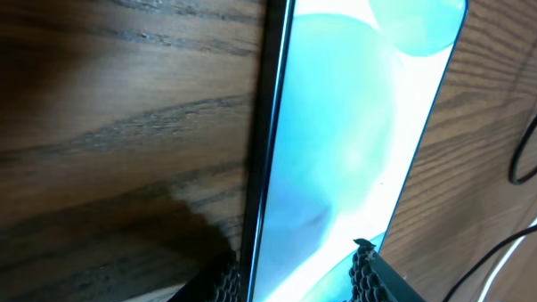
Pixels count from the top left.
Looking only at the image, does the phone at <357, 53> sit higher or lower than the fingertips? The phone at <357, 53> is higher in the image.
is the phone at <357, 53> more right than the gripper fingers yes
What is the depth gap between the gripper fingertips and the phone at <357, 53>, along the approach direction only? The phone at <357, 53> is 1.6 cm ahead.
